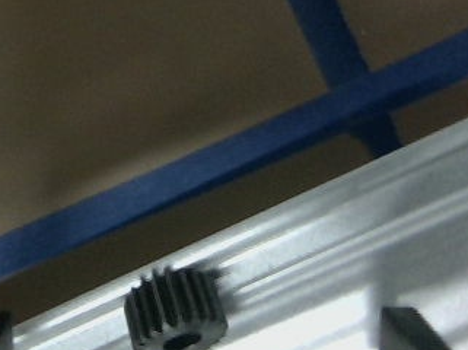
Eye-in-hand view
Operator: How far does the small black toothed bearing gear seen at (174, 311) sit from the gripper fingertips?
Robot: 1.3 centimeters.
